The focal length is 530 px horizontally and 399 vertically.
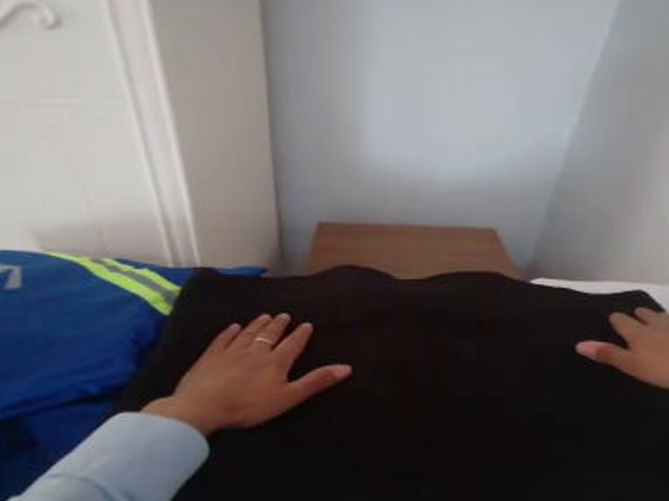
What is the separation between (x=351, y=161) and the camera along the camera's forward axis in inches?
52.84

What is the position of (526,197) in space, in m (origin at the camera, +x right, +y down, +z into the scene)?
(0.528, -0.196, 1.381)

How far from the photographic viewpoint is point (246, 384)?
430 mm

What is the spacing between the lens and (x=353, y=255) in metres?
1.127

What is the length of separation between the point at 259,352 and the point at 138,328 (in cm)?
11.6

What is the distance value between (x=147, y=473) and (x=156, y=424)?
3.9 centimetres

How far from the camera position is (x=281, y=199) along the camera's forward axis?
1424mm

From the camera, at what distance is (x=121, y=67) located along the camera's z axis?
0.655 meters

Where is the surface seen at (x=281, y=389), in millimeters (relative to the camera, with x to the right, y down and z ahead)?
(-39, 149, 435)

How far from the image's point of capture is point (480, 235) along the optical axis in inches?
50.82

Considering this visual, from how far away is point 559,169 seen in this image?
1336 millimetres

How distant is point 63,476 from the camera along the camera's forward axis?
1.048 ft

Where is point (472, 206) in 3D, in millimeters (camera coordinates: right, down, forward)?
(378, -161, 1395)

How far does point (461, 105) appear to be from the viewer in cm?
123.5

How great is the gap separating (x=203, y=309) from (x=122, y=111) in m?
0.356
